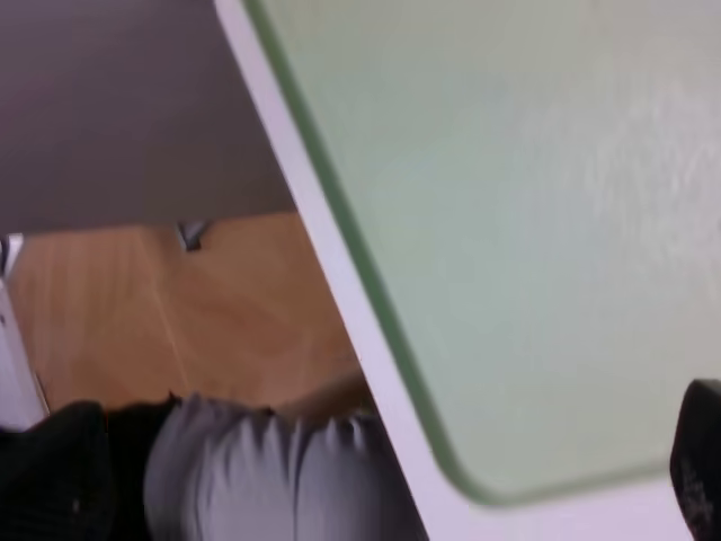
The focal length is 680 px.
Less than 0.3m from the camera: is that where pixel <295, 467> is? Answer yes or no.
No.

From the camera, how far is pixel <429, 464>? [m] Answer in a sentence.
The z-distance from the camera to pixel <429, 464> is 0.379m.

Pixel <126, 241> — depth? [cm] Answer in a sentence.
From the lens, pixel <126, 241> is about 174.3cm away.

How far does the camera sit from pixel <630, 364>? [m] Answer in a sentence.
The estimated depth of pixel <630, 364> from the camera is 0.290m.

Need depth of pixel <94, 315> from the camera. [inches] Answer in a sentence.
Pixel <94, 315> is at a depth of 75.2in.

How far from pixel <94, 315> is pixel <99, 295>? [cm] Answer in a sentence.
The distance separating pixel <99, 295> and pixel <94, 315> is roughly 7.5cm.

